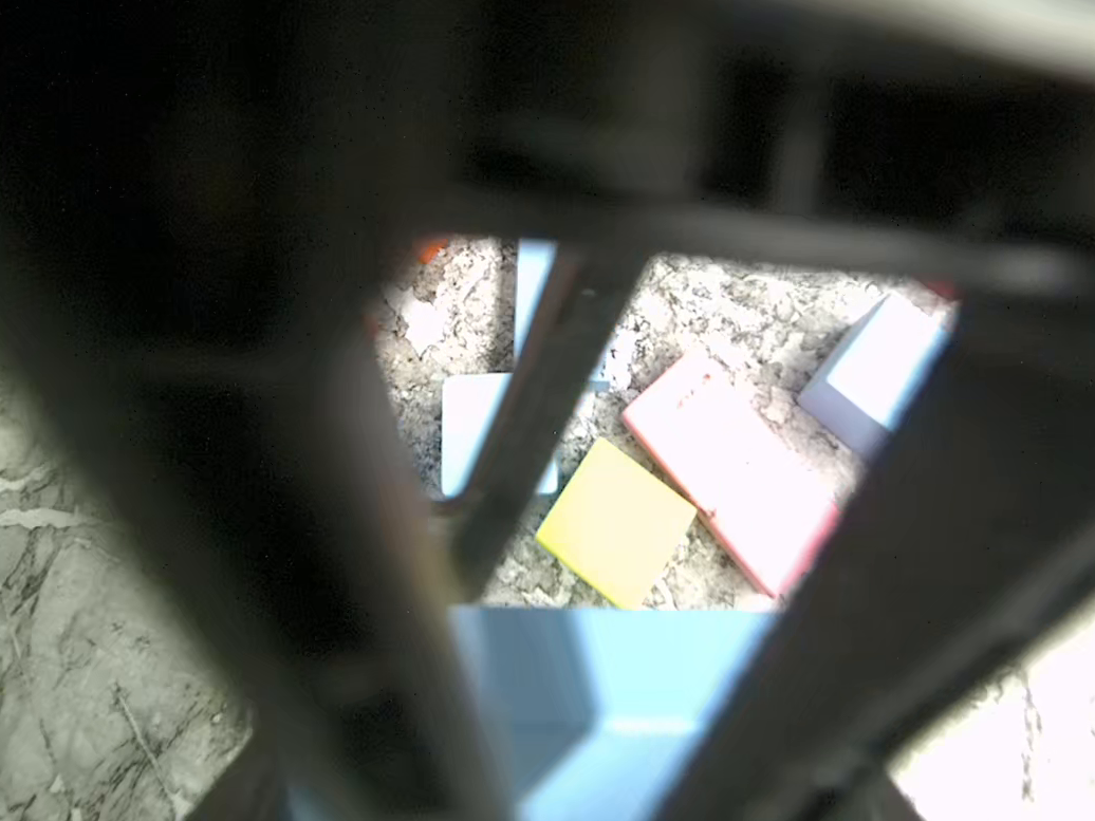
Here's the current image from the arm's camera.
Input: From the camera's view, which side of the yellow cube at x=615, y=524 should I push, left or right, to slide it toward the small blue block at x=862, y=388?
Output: Left.
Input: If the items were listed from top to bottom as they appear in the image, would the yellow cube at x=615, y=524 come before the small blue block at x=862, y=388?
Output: No.
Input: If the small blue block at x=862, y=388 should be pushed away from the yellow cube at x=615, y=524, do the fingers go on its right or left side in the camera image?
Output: Left.
